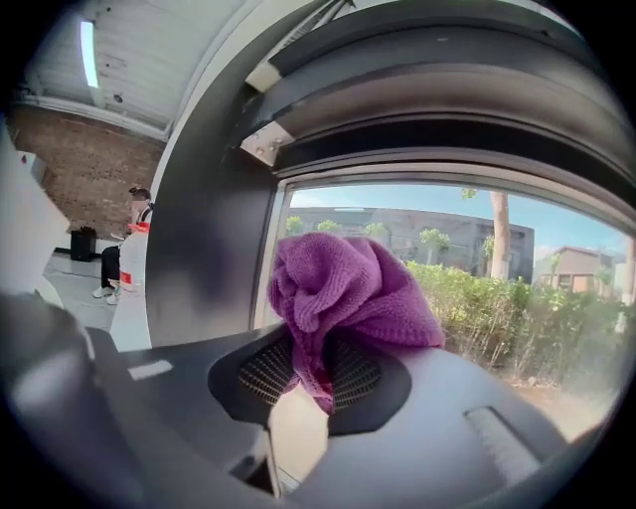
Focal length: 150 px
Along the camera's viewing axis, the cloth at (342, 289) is 7 cm out.
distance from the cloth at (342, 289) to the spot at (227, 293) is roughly 15 cm
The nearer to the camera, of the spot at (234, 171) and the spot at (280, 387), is the spot at (280, 387).
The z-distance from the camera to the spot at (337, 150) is 12 cm.
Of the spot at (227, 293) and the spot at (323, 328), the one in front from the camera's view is the spot at (323, 328).
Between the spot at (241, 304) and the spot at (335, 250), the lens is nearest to the spot at (335, 250).
